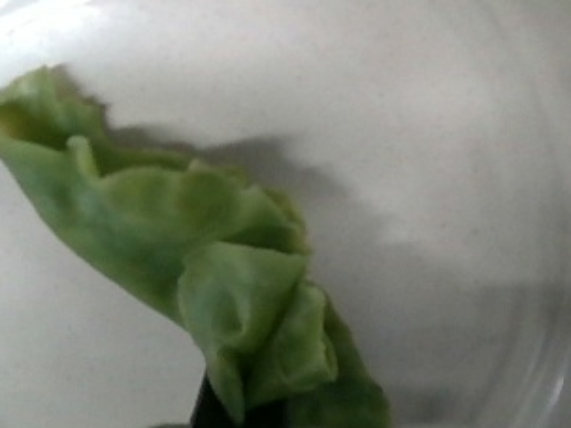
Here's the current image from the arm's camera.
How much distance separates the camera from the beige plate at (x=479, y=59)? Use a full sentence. The beige plate at (x=479, y=59) appears at a camera distance of 5.2 inches.
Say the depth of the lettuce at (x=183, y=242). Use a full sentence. Seen from the camera, the lettuce at (x=183, y=242) lies at a depth of 5.5 inches.
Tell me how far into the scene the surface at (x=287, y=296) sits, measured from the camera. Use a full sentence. The surface at (x=287, y=296) sits 5.3 inches from the camera.
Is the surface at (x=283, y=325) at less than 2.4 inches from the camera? nope
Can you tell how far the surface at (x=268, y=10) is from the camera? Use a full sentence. Seen from the camera, the surface at (x=268, y=10) lies at a depth of 5.2 inches.
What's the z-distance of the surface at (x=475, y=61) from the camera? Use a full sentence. In camera coordinates, the surface at (x=475, y=61) has a depth of 5.2 inches.
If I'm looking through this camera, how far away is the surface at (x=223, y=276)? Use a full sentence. Looking through the camera, the surface at (x=223, y=276) is about 5.3 inches away.
